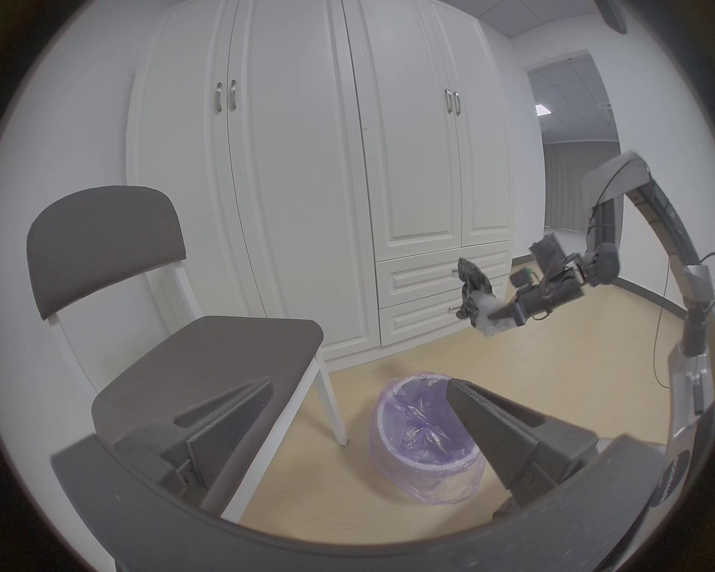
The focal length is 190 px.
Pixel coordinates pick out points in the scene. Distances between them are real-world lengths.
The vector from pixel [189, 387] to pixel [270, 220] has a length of 47 cm.
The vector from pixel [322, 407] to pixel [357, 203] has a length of 71 cm.
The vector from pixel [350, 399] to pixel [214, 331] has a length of 52 cm.
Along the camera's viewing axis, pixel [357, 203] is 58 cm out.
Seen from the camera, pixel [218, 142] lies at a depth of 40 cm.
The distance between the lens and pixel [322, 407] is 62 cm.
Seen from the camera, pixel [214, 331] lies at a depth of 34 cm.
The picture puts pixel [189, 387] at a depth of 20 cm.
